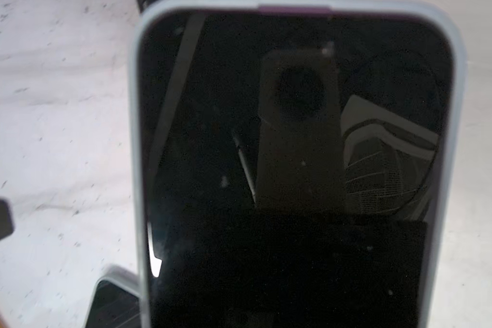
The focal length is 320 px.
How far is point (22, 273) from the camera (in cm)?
32.6
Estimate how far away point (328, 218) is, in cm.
8.0
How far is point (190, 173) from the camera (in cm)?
8.0
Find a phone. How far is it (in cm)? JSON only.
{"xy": [257, 289], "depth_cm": 8.5}
